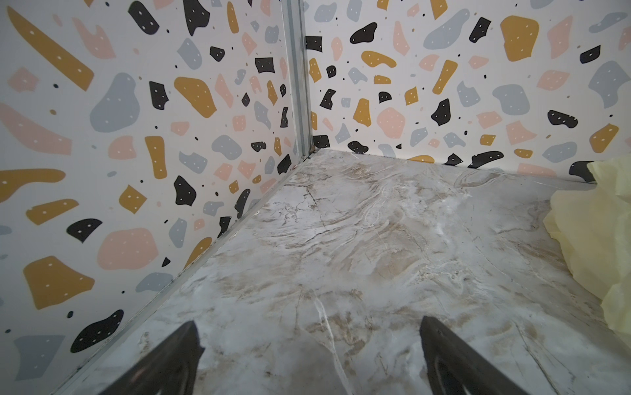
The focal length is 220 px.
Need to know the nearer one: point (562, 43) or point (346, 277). point (346, 277)
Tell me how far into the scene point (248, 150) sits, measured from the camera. ~16.1 in
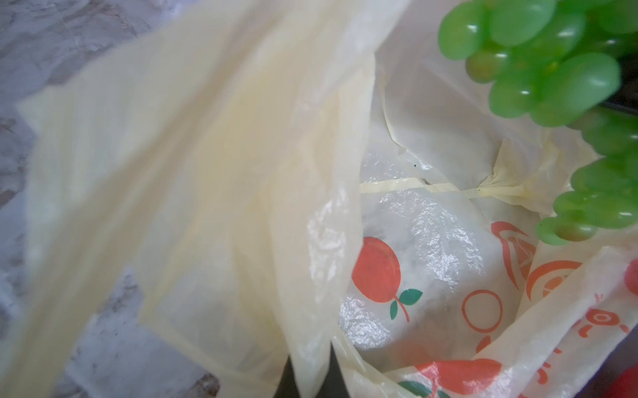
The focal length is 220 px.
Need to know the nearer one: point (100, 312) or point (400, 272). point (100, 312)
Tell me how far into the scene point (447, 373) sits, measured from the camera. ~4.8 in
